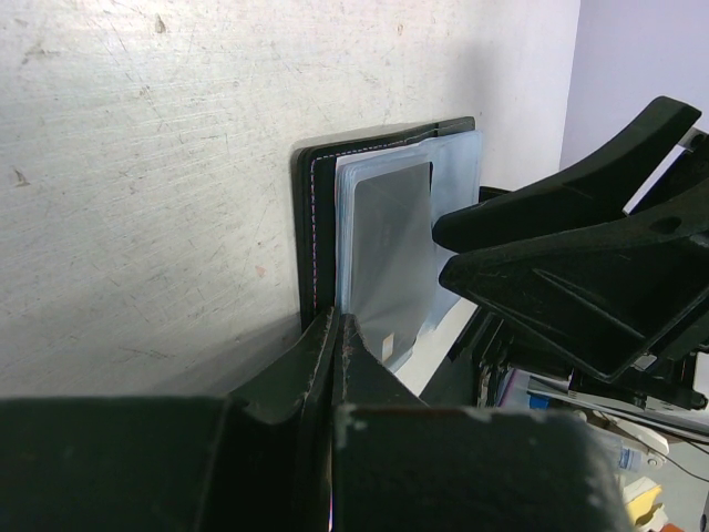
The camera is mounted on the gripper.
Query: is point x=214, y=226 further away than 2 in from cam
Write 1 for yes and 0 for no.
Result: 1
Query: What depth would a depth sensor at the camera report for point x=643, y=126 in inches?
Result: approximately 7.7 in
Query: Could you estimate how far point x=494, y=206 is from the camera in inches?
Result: approximately 8.2 in
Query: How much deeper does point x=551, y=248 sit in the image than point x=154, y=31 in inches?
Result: approximately 3.1 in
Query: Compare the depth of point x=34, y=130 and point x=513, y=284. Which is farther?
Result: point x=513, y=284
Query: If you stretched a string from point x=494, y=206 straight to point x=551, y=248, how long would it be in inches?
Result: approximately 2.0 in
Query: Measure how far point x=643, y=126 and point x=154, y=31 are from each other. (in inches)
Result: approximately 8.1 in
